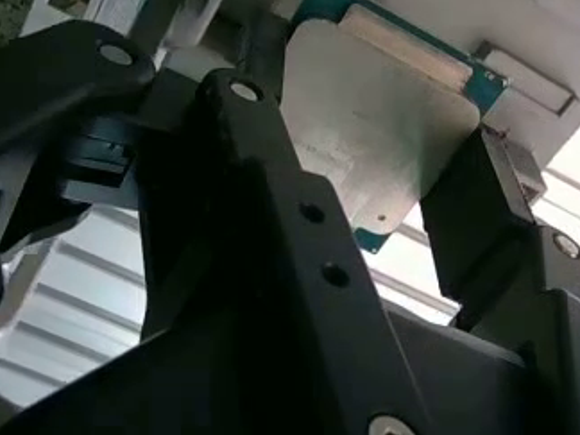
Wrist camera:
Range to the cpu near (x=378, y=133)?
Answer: ~14.2 centimeters.
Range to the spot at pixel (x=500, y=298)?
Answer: ~11.6 centimeters.
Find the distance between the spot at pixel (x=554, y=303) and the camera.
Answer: ~9.9 centimeters.
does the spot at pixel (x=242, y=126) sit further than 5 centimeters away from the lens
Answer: Yes.
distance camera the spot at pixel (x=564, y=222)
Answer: ~42.7 centimeters.
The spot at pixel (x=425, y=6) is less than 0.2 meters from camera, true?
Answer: No.
